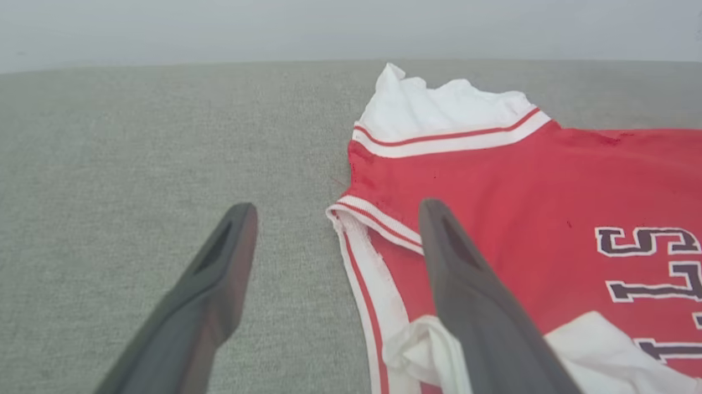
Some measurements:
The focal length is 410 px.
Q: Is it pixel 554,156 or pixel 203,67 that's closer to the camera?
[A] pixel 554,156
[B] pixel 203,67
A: [A] pixel 554,156
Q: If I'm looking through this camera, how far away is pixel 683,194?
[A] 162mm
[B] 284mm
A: [B] 284mm
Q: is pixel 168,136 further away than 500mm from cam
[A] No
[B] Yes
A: [A] No
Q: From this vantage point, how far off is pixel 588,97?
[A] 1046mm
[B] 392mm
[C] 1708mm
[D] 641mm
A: [B] 392mm
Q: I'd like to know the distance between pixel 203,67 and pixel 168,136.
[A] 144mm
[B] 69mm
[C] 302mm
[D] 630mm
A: [A] 144mm
